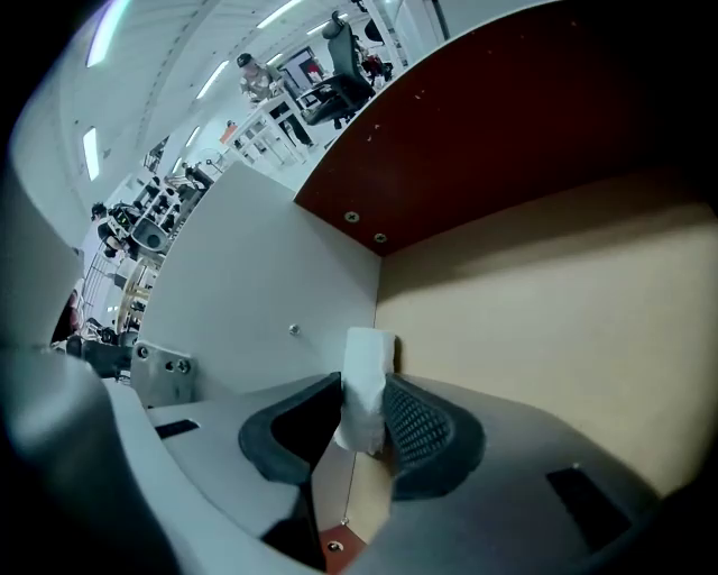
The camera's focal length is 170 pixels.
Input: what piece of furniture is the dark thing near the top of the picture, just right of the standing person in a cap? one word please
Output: chair
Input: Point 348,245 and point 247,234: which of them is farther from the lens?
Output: point 348,245
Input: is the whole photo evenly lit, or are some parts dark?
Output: it's uneven, with a bright room at the upper left and very dark corners around the edges.
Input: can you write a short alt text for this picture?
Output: a wide-angle wrist camera view of a gripper closing on a small white object inside a box-like compartment, with a busy workspace behind.
